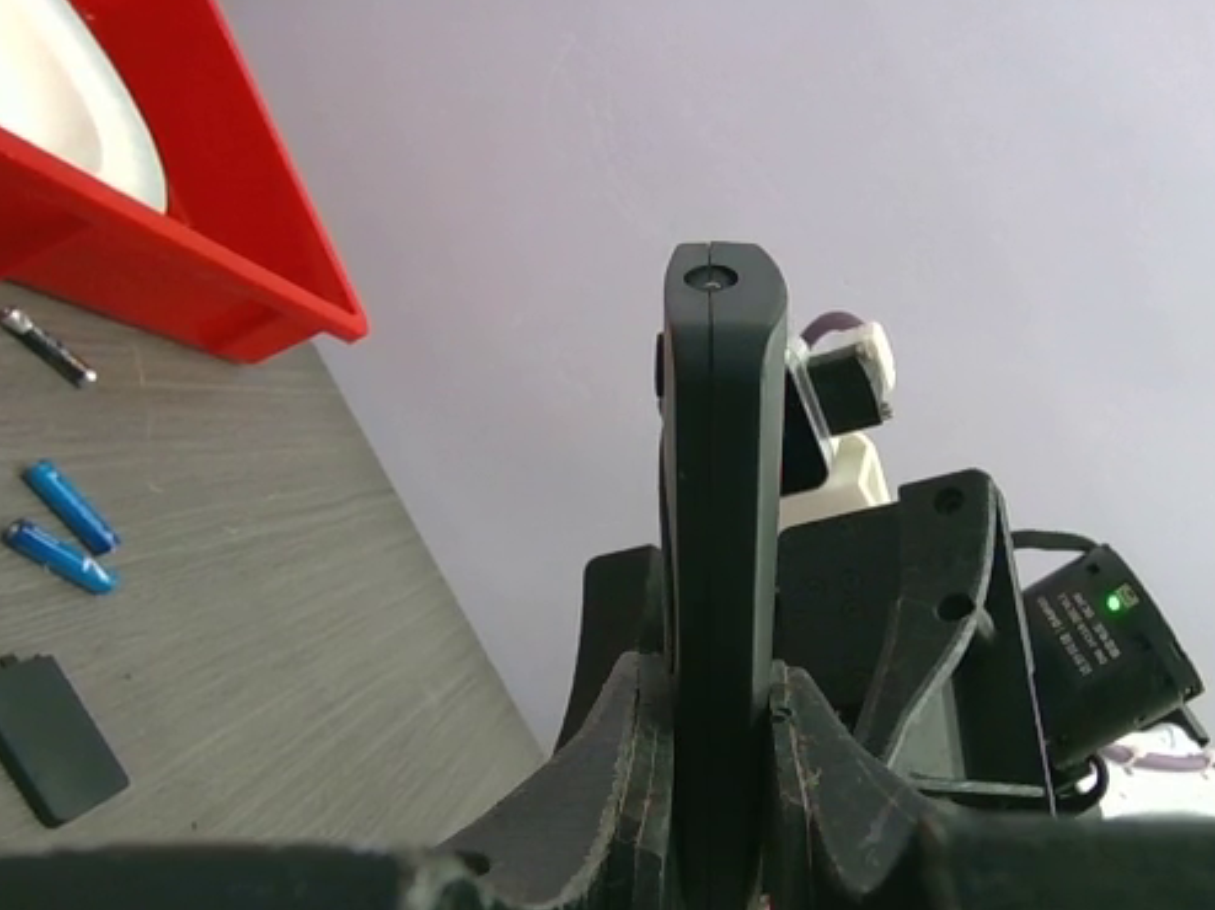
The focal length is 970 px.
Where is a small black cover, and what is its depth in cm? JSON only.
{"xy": [28, 709], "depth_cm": 32.5}
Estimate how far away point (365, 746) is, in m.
0.524
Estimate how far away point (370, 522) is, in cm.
67.0
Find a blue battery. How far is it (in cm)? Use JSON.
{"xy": [43, 475], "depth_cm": 38.0}
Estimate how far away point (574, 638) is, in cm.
77.3
